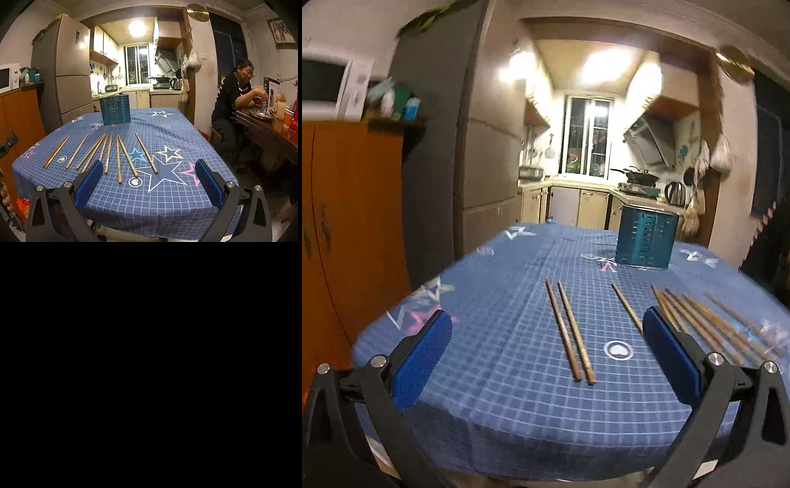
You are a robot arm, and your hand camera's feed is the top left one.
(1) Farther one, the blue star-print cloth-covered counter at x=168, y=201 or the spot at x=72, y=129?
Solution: The farther one is the spot at x=72, y=129.
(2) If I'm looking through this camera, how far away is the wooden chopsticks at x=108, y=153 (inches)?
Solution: 12.0 inches or so.
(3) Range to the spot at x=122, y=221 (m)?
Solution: Roughly 0.145 metres from the viewpoint.
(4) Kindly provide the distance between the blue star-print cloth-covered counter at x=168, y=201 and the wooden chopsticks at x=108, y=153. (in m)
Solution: About 0.209 metres apart.
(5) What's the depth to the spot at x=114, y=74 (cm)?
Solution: It's roughly 321.9 centimetres from the lens.
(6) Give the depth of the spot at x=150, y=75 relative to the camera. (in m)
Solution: Its depth is about 3.333 metres.
